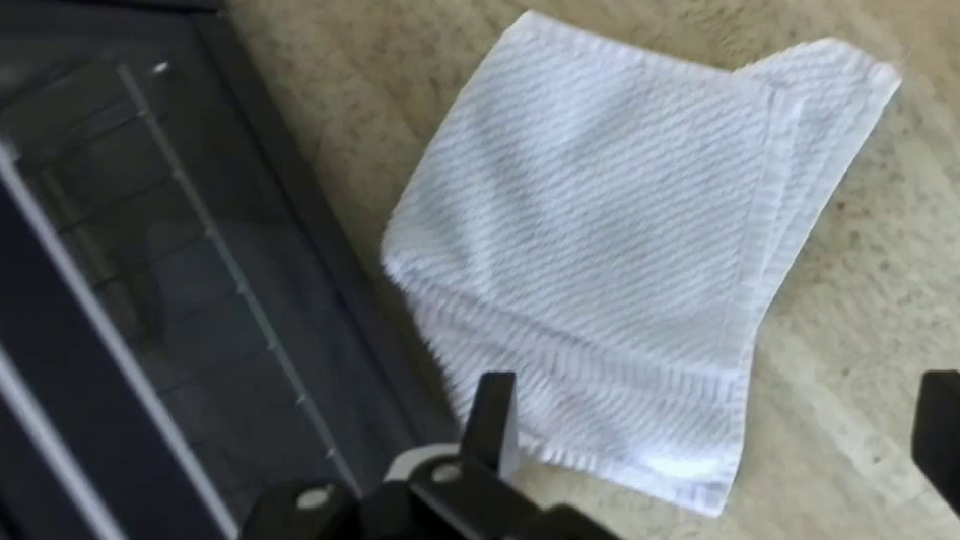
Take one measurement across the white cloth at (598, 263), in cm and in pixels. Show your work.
Real span ≈ 19.1 cm
Edges: (523, 446), (682, 61)
Span in the image = √((682 − 523)² + (446 − 61)²) = 417 px
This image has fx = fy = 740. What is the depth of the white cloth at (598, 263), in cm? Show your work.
Distance = focal length × real span / span in the image = 740 × 19.1 / 417 = 33.9 cm
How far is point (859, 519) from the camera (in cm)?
36.2
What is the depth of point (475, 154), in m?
0.322
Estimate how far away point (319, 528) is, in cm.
10.1
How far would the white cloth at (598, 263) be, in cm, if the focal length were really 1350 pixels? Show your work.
Distance = focal length × real span / span in the image = 1350 × 19.1 / 417 = 61.8 cm
